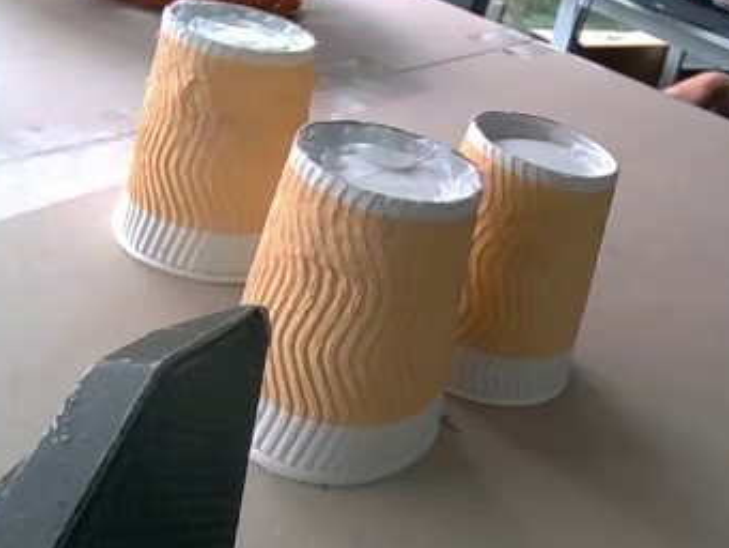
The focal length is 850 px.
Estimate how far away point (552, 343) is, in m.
0.280
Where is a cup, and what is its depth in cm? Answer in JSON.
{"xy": [231, 84], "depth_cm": 26.8}
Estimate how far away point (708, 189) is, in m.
0.544
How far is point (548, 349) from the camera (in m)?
0.280
